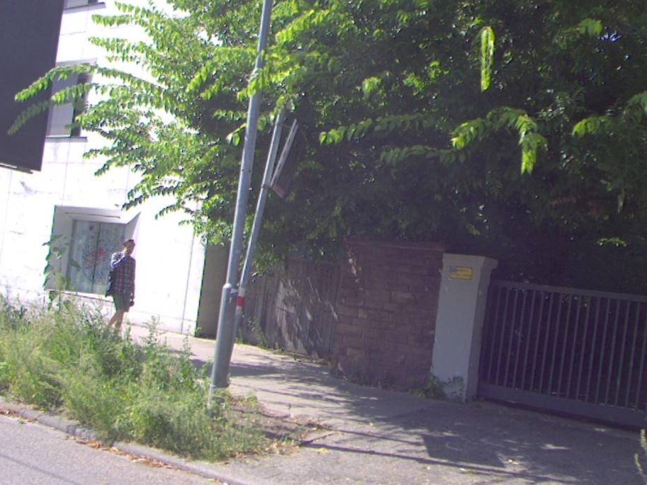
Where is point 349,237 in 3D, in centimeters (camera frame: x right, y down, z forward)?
(42, -7, 1109)

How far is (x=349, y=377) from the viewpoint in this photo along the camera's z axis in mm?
10755

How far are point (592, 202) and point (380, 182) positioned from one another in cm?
264

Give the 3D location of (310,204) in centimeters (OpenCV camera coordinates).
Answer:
(-21, -62, 1194)

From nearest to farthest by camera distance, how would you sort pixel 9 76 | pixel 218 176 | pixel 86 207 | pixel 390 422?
pixel 390 422
pixel 218 176
pixel 9 76
pixel 86 207

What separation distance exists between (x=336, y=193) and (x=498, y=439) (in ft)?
11.7

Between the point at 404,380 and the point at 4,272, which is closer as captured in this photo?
the point at 404,380

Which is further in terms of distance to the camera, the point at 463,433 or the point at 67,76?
the point at 67,76

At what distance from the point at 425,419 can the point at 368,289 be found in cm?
283

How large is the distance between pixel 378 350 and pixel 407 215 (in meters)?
2.44

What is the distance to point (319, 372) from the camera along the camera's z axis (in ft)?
37.7

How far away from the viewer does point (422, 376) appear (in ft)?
33.0

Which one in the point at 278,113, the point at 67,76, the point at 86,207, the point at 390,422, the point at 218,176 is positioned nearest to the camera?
the point at 278,113

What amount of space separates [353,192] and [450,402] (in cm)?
315

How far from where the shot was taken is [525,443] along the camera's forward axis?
7665 millimetres

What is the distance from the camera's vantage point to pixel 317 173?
9.43 meters

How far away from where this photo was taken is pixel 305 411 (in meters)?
8.16

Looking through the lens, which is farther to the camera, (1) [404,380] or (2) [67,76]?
(1) [404,380]

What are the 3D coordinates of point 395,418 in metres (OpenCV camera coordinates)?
(0.87, 2.04, 8.24)

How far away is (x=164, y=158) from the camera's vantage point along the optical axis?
11.4 metres

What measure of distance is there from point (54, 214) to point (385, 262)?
36.4 feet

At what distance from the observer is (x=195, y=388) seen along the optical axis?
8.00 meters

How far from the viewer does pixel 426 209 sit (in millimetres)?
9601
